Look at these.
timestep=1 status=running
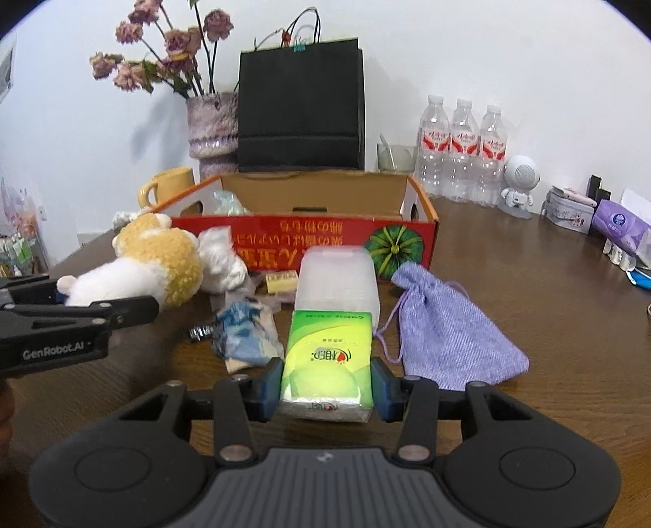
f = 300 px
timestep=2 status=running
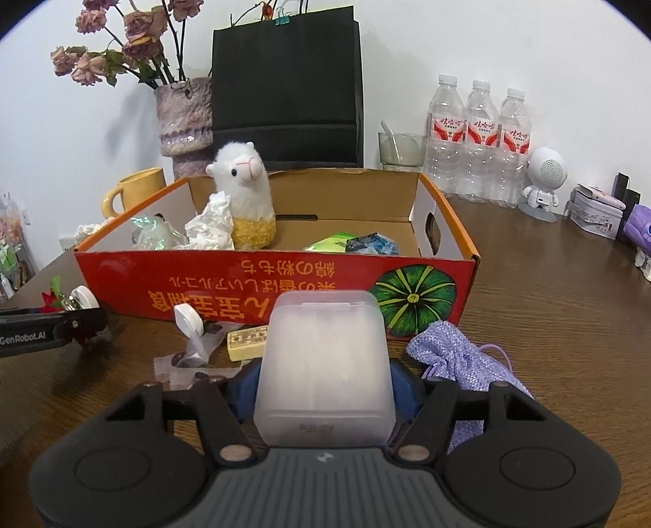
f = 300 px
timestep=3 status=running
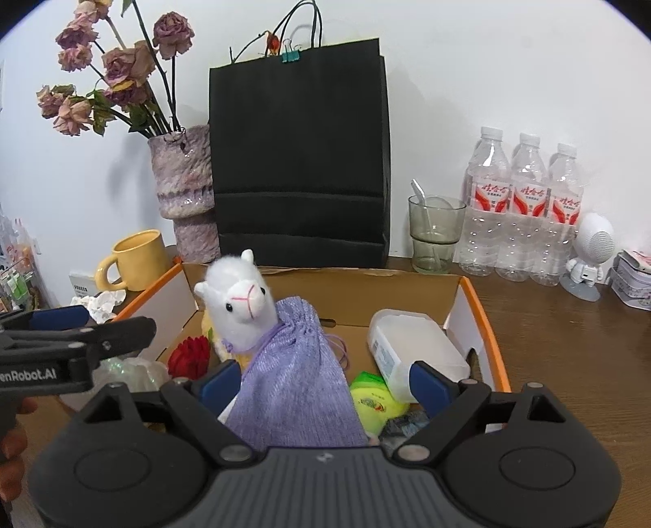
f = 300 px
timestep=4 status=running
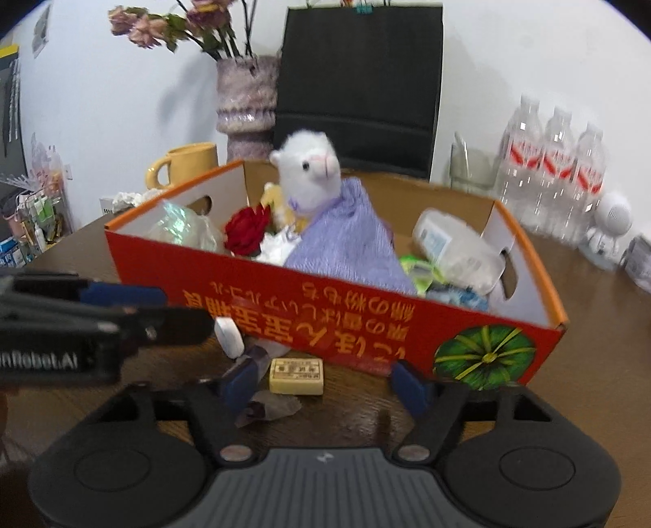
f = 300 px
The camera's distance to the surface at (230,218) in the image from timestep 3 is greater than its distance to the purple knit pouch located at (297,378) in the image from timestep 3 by twenty-three centimetres.
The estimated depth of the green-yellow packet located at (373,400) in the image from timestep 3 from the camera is twenty-two centimetres.
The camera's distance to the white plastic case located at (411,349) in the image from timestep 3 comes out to twenty-two centimetres.
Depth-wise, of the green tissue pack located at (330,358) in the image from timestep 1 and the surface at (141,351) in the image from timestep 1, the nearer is the green tissue pack located at (330,358) in the image from timestep 1.
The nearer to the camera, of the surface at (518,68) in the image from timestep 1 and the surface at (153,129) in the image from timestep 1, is the surface at (518,68) in the image from timestep 1.
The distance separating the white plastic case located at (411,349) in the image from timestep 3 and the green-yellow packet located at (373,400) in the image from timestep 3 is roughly five centimetres.
